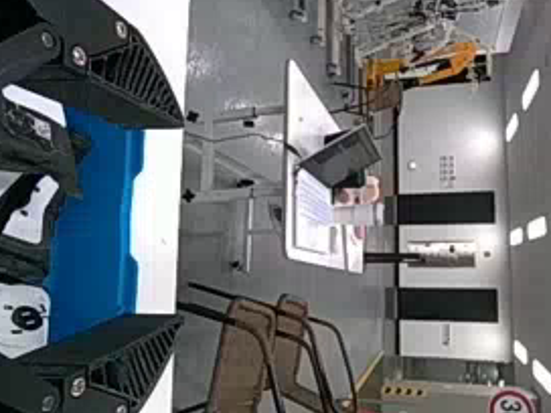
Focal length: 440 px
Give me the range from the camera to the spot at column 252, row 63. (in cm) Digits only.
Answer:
292
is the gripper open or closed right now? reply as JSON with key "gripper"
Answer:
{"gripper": "open"}
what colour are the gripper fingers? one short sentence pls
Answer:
The gripper fingers are black.
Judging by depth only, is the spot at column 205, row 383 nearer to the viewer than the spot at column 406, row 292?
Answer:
Yep.
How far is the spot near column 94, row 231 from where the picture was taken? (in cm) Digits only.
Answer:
43
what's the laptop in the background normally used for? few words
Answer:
computer work
